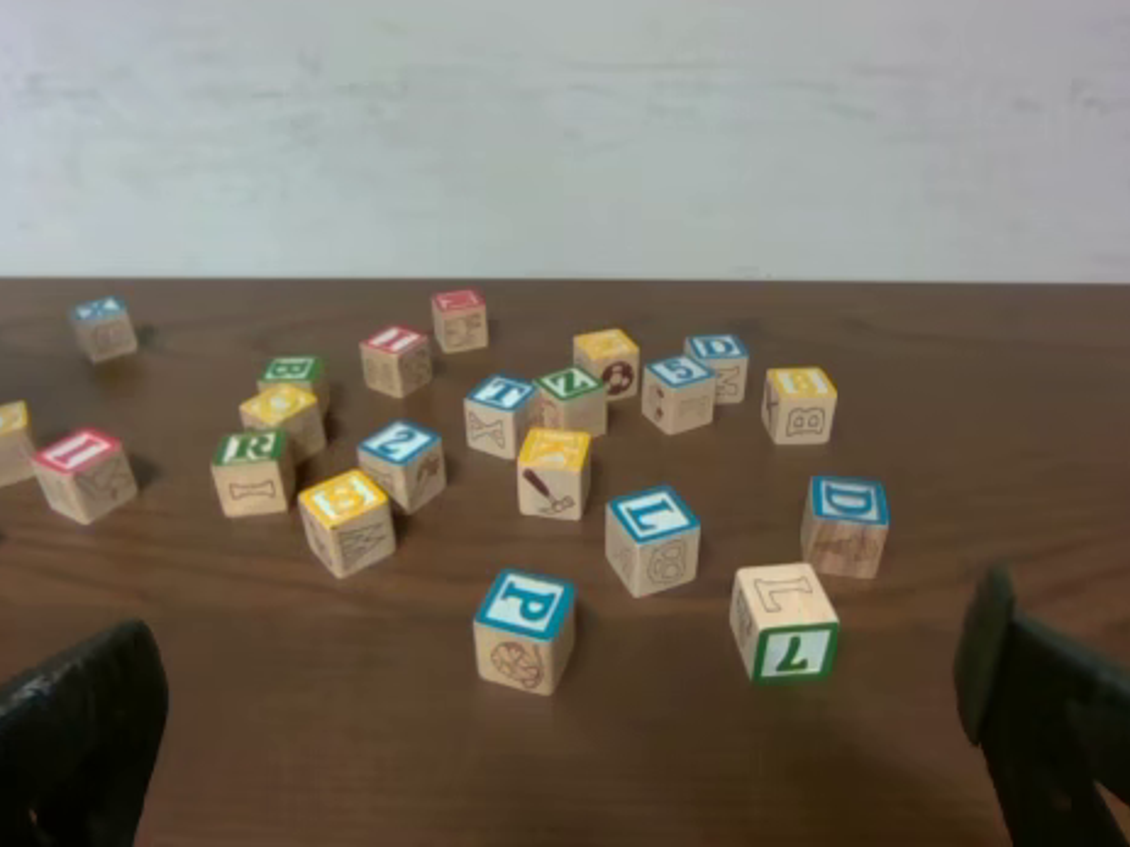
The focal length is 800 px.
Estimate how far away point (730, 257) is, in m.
0.616
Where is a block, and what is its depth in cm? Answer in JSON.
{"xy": [523, 626], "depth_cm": 28.1}
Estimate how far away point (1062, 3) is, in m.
0.515
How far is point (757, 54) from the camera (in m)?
0.539
